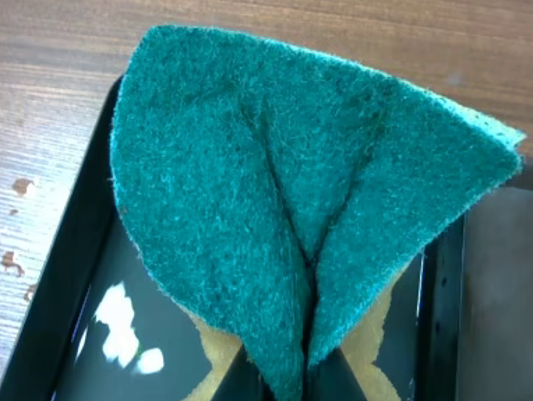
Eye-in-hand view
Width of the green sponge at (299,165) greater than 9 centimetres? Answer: no
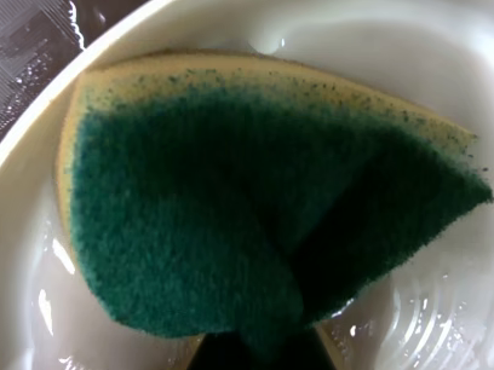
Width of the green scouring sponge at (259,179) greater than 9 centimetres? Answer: no
